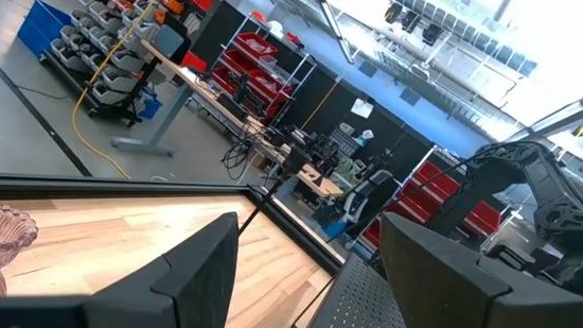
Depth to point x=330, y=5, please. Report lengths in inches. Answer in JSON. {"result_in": 182.9}
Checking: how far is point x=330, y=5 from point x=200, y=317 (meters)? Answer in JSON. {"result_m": 5.082}
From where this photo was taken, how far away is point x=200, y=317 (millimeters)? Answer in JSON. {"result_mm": 71}
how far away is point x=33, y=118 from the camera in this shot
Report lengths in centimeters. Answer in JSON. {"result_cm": 218.5}
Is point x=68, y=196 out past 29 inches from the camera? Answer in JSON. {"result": false}
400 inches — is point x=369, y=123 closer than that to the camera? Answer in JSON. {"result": true}
